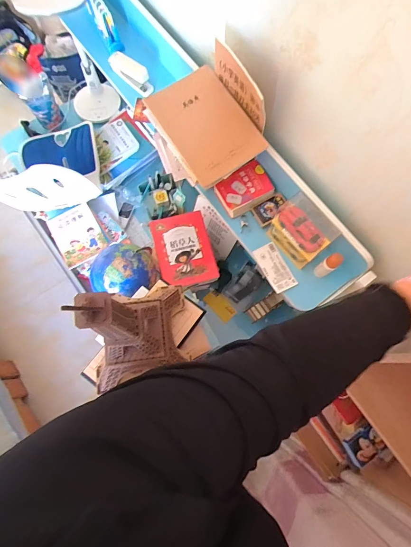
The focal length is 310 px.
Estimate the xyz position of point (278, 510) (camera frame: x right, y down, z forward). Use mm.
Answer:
(240, 782, 1008)

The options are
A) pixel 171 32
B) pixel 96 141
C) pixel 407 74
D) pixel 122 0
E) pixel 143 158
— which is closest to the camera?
pixel 407 74

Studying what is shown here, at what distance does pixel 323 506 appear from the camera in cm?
82.2

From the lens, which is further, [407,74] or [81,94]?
[81,94]

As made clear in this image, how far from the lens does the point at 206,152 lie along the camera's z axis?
0.684 metres

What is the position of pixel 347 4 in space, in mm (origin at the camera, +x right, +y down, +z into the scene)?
(199, -378, 428)

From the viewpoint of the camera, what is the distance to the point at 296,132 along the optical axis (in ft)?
2.216

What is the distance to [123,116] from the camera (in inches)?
45.97

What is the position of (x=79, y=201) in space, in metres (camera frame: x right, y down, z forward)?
(-0.457, -0.261, 1.113)

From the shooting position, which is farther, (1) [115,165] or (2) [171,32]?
(1) [115,165]

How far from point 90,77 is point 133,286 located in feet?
2.901

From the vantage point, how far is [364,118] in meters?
0.527

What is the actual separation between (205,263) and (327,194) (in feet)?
1.337

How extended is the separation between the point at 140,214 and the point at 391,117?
899 mm

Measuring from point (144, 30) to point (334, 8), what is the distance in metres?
0.633

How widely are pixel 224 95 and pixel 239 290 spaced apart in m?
0.648

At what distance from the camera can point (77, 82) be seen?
52.57 inches

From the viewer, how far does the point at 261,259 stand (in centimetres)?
77.1

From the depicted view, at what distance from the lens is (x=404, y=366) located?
0.609 metres

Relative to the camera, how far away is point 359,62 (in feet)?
1.523

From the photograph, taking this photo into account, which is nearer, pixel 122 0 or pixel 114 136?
pixel 122 0

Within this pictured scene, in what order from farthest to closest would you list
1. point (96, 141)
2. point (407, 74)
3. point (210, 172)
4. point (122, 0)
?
1. point (96, 141)
2. point (122, 0)
3. point (210, 172)
4. point (407, 74)

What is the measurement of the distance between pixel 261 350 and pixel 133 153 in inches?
43.65
